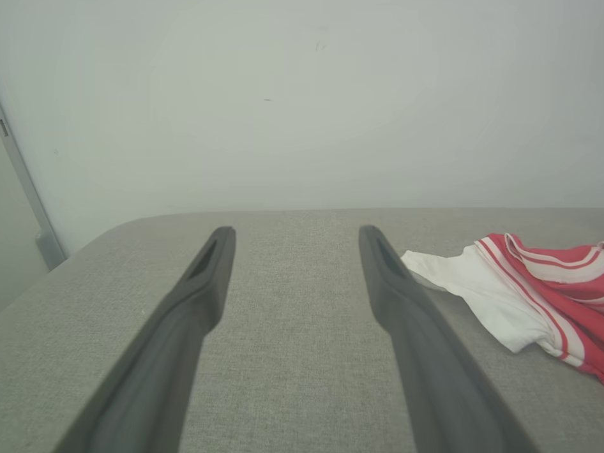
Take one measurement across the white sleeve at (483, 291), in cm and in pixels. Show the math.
Actual size: about 13.1 cm
Edges: (437, 256), (549, 341)
Size in pixels = sqrt((549 - 437)^2 + (341 - 256)^2) = 141 px
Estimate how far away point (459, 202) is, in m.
0.700
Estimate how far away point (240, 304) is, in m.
0.314
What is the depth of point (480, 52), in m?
0.569
